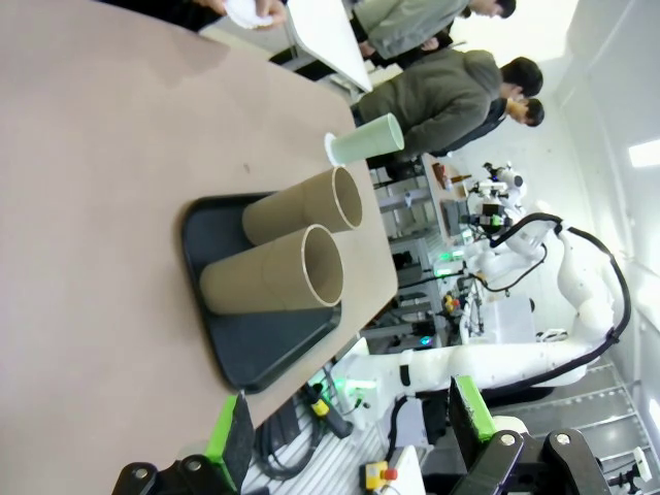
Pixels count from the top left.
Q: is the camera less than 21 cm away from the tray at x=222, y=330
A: No
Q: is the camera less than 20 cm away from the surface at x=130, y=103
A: No
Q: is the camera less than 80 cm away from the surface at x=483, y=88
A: No
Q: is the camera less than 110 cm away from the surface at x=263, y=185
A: Yes
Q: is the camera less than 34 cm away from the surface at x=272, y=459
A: No
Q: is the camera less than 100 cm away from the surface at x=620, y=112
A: No
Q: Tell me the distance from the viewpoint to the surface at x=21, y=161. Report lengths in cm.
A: 25.1 cm
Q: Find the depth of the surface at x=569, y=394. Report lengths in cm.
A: 318.6 cm
